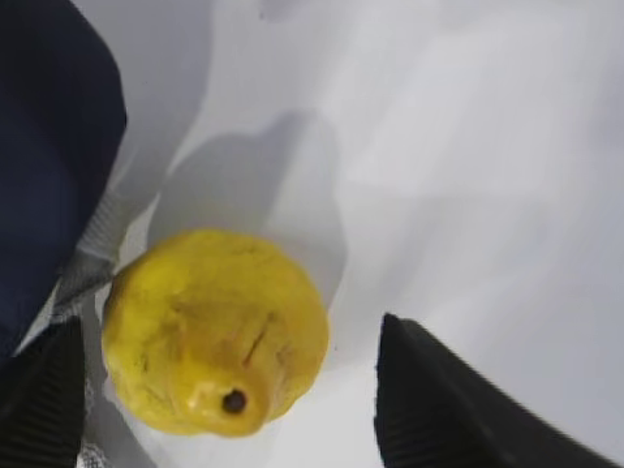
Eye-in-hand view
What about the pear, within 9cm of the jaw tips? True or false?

True.

